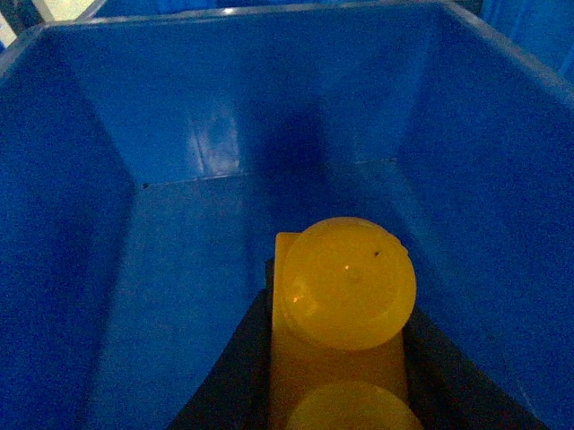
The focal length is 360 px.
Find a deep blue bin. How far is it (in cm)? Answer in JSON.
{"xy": [160, 161], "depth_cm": 39.4}
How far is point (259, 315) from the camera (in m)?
0.079
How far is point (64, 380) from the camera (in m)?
0.244
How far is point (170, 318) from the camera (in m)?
0.305
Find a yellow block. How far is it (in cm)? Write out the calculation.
Position in the image: (345, 284)
Edge pixels: (273, 323), (404, 323)
Span in the image = 404 - 273 = 131 px
Real span ~ 2.7 cm
Distance from the camera = focal length * real span / span in the image = 360 * 2.7 / 131 = 7.4 cm
